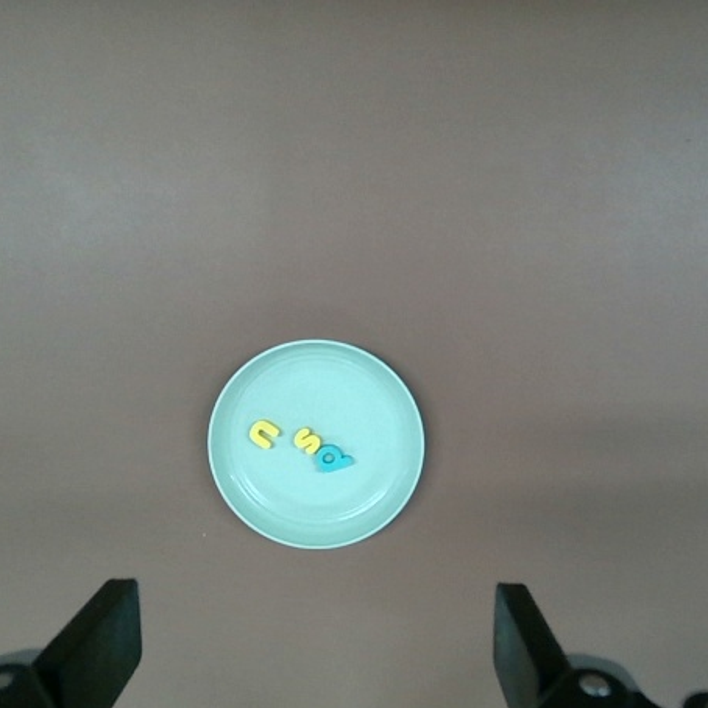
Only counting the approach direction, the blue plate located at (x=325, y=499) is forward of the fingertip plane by sixteen inches.
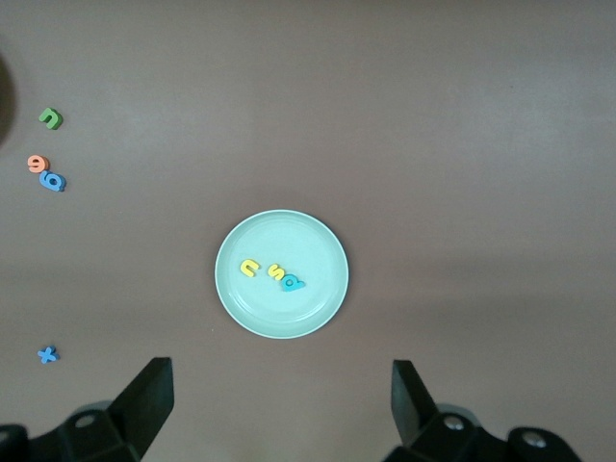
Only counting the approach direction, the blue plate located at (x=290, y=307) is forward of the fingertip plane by sixteen inches.
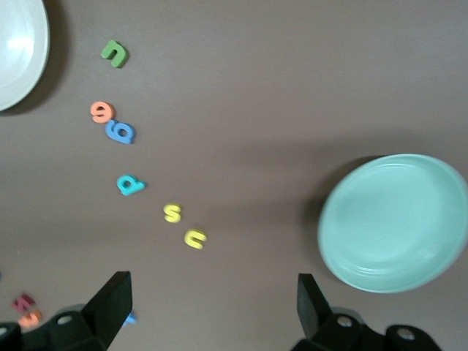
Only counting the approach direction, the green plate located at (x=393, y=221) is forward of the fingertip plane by nine inches.
